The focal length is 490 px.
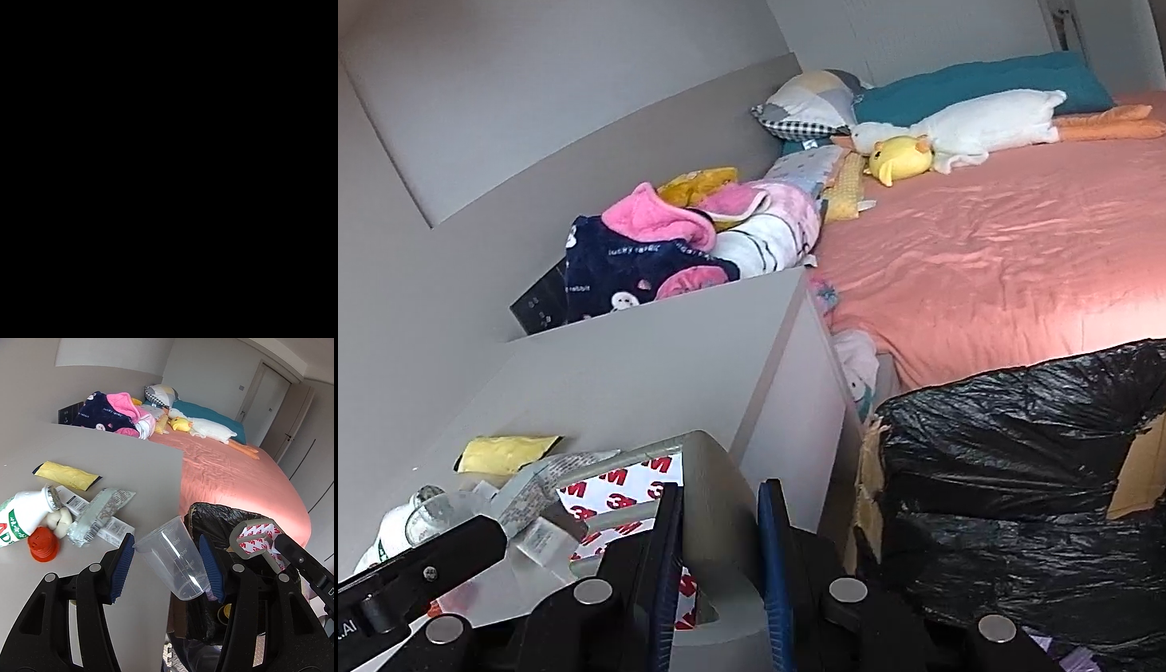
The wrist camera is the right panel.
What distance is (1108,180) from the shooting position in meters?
0.950

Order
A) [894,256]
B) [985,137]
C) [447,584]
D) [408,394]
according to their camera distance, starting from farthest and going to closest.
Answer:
1. [985,137]
2. [894,256]
3. [408,394]
4. [447,584]

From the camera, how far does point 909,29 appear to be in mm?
2338

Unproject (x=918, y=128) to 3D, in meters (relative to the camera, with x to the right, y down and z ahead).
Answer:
(0.557, -0.696, 1.457)

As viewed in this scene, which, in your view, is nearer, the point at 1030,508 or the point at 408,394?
the point at 1030,508

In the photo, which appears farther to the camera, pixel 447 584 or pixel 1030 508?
pixel 1030 508

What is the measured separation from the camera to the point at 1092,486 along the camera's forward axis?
389mm

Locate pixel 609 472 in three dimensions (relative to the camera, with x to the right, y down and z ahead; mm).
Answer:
(-43, 41, 139)

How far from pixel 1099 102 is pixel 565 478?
1.967 m

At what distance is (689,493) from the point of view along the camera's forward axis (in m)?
0.111

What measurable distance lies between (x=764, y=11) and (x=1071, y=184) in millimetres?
2034

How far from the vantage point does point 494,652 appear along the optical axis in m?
0.061

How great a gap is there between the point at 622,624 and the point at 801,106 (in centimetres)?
195.2

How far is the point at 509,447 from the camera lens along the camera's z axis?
366 millimetres

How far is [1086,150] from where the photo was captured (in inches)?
44.24

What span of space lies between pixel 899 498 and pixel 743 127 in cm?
156.9

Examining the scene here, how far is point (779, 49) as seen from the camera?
7.785ft

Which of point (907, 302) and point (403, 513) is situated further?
point (907, 302)

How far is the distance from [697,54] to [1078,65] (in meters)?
1.485

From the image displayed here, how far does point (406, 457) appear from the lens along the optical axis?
51.0 cm

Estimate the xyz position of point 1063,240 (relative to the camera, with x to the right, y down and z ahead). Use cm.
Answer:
(63.9, -20.8, 84.5)

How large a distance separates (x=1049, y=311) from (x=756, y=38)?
6.464 feet

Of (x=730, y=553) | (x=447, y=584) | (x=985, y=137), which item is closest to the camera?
(x=730, y=553)
